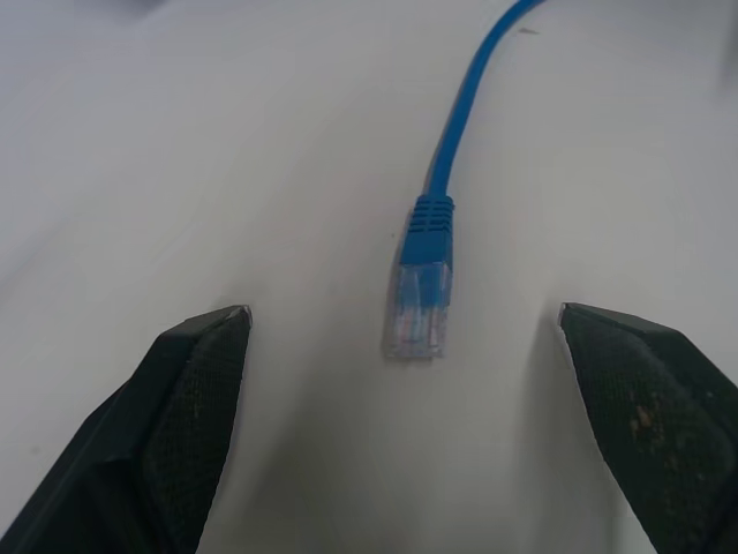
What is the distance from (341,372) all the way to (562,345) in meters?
0.049

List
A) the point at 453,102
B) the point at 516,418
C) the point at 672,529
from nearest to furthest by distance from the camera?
1. the point at 672,529
2. the point at 516,418
3. the point at 453,102

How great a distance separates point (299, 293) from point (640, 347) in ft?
0.227

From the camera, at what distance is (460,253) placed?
0.110 metres

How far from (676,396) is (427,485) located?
47 mm

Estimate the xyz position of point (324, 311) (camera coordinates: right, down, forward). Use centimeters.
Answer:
(-1.0, 0.7, 10.5)

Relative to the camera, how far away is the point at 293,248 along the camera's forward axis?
4.38 inches

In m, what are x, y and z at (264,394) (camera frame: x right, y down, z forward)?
(-0.022, 0.025, 0.096)

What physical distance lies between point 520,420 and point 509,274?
34 millimetres

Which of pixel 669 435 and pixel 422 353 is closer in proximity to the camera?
pixel 669 435

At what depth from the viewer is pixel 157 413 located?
0.062 metres

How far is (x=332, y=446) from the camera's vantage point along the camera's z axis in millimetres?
91

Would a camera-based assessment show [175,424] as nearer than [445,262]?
Yes

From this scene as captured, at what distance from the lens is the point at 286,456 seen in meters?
0.090

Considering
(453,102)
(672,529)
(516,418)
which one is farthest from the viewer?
(453,102)

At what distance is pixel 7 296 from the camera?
0.106 metres

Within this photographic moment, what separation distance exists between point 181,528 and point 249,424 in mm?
28

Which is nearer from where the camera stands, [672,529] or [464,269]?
[672,529]

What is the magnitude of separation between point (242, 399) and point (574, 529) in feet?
0.229

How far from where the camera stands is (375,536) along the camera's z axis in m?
0.084

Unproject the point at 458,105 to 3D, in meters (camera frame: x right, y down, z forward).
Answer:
(0.026, -0.051, 0.132)

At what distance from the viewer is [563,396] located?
0.317ft

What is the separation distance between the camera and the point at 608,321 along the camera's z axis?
0.082 metres
